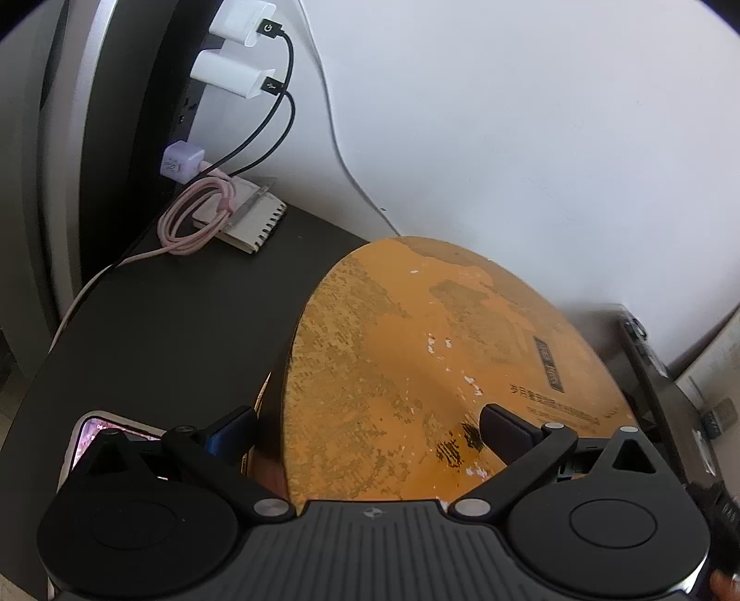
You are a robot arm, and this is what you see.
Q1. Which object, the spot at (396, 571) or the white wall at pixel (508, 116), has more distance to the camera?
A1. My answer is the white wall at pixel (508, 116).

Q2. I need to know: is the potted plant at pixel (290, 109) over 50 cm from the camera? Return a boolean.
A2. This image doesn't seem to have a potted plant in it.

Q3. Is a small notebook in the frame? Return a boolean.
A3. true

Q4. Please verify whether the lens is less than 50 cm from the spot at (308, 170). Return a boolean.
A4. true

